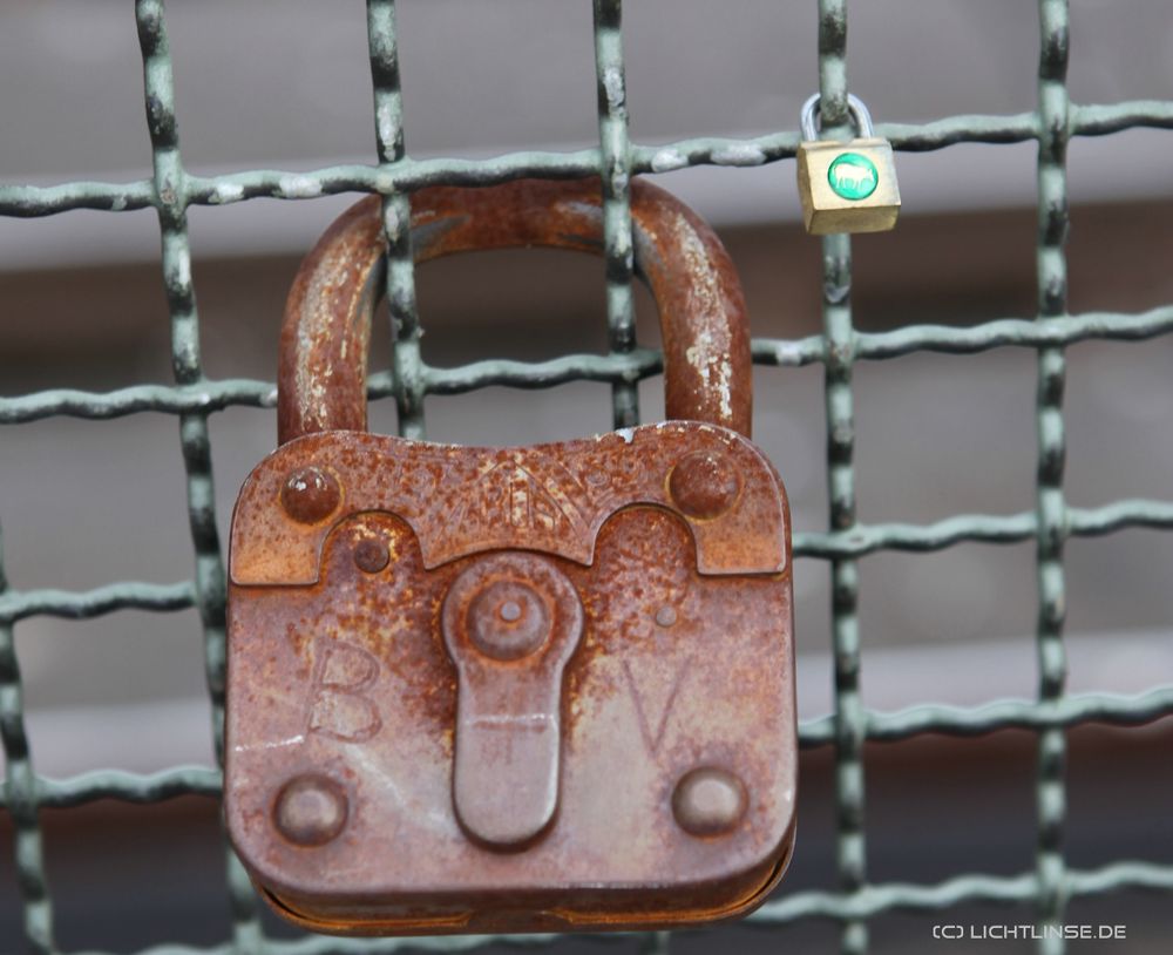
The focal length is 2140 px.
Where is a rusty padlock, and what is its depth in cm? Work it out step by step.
Position in the image: (512, 620)
Edge pixels: (494, 930), (535, 185)
Apparent span = √((535 - 494)² + (930 - 185)²) = 746 px
True span ≈ 14.3 cm
Distance from the camera = focal length · true span / apparent span = 2140 · 14.3 / 746 = 41.0 cm
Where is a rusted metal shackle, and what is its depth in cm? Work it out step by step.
Position in the image: (516, 224)
Edge pixels: (287, 302), (738, 284)
Apparent span = √((738 - 287)² + (302 - 284)²) = 451 px
True span ≈ 8.9 cm
Distance from the camera = focal length · true span / apparent span = 2140 · 8.9 / 451 = 42.2 cm
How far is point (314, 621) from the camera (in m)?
0.41
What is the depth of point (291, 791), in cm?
40.4
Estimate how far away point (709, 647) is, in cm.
40.9
